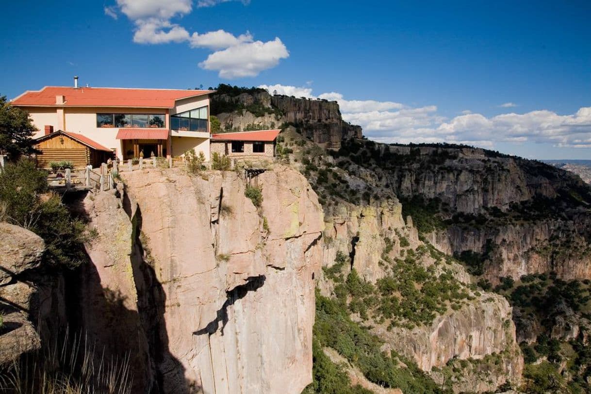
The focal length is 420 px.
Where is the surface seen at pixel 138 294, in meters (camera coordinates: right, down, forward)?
(-5.98, 3.69, 15.97)

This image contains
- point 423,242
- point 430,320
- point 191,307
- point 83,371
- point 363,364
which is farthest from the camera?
point 423,242

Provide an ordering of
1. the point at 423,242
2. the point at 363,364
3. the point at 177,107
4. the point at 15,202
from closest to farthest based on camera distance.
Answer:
the point at 15,202 → the point at 177,107 → the point at 363,364 → the point at 423,242

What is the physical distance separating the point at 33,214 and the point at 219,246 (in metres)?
11.1

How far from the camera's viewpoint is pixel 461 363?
2219 inches

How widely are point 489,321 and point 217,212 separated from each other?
5045 cm

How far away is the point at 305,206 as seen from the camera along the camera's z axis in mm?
28391

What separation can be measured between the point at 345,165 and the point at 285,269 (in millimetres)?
51113

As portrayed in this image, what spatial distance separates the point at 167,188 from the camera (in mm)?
17875

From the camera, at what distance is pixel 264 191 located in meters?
25.7

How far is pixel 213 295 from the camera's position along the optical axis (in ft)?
65.7

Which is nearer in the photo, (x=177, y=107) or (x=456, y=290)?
(x=177, y=107)

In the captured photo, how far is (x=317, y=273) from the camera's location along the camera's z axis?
42.7 metres

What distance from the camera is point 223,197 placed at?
72.2ft

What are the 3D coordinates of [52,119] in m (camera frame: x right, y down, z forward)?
(-12.89, -4.12, 22.28)

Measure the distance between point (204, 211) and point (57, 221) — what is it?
8.01 meters

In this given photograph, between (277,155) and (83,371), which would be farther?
(277,155)

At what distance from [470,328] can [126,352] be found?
5236cm

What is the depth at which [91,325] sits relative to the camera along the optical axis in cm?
1310

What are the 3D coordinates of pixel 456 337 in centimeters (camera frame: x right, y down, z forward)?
(2065, 1804, 5403)

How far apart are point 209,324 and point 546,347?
3080 inches

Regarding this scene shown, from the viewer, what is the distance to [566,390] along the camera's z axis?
202ft

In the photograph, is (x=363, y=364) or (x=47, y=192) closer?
(x=47, y=192)
